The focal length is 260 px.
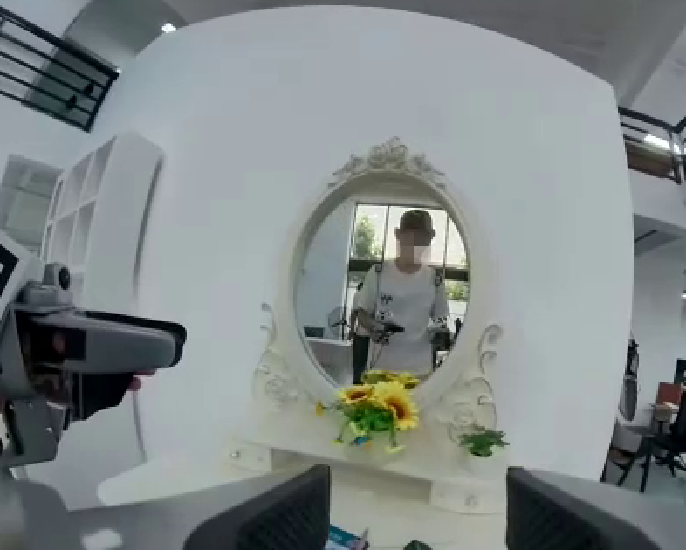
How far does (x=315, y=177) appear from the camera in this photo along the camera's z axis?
75.7 cm

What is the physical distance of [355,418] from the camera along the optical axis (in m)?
0.476

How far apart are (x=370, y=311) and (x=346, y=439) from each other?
31.8 centimetres

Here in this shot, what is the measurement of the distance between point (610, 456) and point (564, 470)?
137.9 cm

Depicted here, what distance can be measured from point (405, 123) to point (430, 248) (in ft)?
1.210

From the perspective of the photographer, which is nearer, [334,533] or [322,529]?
[322,529]

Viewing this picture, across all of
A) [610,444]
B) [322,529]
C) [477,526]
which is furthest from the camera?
[610,444]

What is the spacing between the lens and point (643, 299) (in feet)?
6.381

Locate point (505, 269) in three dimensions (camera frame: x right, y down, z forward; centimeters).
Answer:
(36.8, -2.6, 53.8)

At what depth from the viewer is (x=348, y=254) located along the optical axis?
70.8cm

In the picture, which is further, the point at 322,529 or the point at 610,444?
the point at 610,444

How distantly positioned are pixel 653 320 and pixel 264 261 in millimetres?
4171

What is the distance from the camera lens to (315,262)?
2.398ft

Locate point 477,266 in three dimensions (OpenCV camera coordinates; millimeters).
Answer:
(296, -29, 545)

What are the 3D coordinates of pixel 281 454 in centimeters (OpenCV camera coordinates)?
(-17.0, 41.9, 55.3)

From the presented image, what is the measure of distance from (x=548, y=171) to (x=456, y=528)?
0.868 m

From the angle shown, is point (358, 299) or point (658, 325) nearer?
point (358, 299)

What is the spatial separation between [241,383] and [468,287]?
2.226 feet

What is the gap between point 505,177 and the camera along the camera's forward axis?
1.911 ft

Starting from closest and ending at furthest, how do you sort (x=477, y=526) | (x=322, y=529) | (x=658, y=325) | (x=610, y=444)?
(x=322, y=529), (x=477, y=526), (x=610, y=444), (x=658, y=325)

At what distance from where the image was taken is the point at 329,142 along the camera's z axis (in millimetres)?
771

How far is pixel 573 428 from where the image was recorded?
15.95 inches

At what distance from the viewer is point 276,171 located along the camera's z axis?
82.3 centimetres
